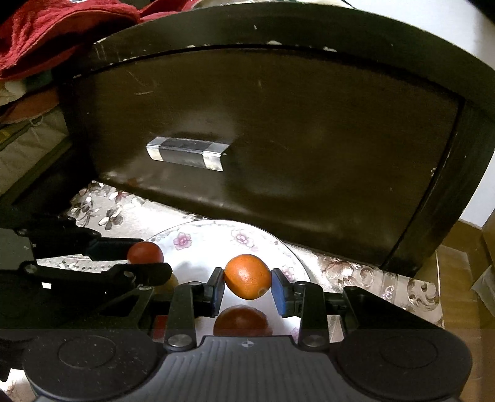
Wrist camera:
[request] Is the orange fruit at pixel [248, 277] more than 10 millimeters in width? Answer in JSON.
[reply] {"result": true}
[request] So how far away from us is the red tomato at pixel [143, 251] in this picture in millimeters? A rough figure will do. Answer in JSON.
[reply] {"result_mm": 155}
